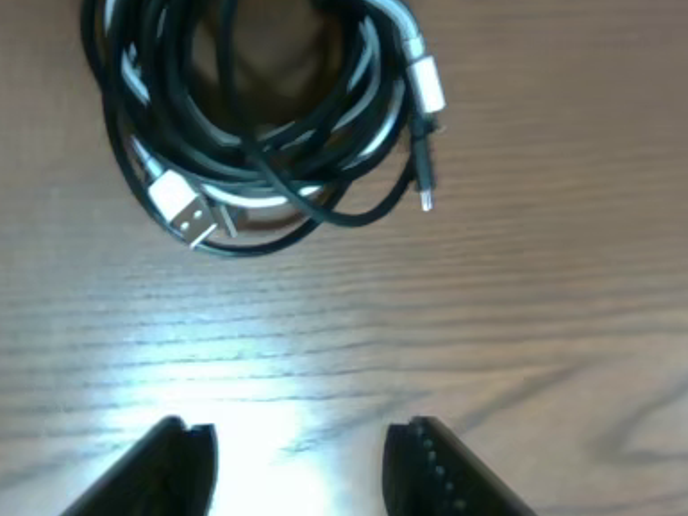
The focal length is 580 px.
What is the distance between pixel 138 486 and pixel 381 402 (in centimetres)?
18.9

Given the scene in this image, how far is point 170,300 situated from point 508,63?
0.165m

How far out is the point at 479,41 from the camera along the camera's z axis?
234 millimetres

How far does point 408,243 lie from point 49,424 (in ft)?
0.513

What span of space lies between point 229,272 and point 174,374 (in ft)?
0.149

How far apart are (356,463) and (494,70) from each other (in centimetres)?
17.4

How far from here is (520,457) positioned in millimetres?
276

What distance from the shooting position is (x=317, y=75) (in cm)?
21.8

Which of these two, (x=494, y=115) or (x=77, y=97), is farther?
(x=494, y=115)

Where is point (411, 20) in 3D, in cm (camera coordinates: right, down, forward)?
(2.2, -7.8, 19.0)

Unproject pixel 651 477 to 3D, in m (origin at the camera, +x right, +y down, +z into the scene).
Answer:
(0.151, 0.109, 0.300)

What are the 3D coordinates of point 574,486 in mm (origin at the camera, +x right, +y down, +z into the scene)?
(110, 109, 288)

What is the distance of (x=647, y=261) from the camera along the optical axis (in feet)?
0.905

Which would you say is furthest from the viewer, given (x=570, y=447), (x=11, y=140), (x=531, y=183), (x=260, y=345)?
(x=570, y=447)

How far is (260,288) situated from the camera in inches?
8.89

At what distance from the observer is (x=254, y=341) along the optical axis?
0.229 m

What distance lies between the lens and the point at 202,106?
20.6 centimetres

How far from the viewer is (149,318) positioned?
0.216 metres

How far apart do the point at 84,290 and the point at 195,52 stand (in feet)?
0.314

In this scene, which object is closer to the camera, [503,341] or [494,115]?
[494,115]

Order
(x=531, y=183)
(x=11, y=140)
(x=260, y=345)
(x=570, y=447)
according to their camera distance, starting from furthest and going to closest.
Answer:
(x=570, y=447) → (x=531, y=183) → (x=260, y=345) → (x=11, y=140)

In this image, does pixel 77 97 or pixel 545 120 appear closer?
pixel 77 97

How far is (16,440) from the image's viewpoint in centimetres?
21.0
